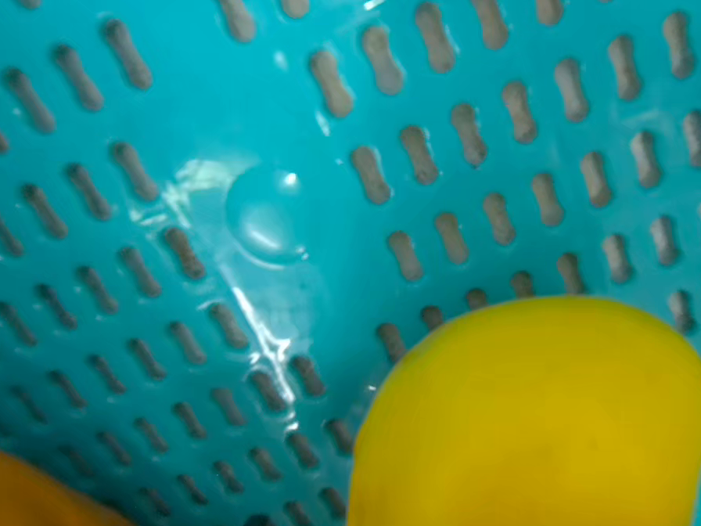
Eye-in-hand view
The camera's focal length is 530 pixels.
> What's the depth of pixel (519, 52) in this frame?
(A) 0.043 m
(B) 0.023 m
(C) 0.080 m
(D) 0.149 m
C
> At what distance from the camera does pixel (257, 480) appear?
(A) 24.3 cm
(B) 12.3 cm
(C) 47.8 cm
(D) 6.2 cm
B
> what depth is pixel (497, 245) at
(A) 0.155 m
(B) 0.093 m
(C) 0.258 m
B
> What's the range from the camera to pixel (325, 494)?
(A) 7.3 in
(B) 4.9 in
B
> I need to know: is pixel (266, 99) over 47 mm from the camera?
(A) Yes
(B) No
A
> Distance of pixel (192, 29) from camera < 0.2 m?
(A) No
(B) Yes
B
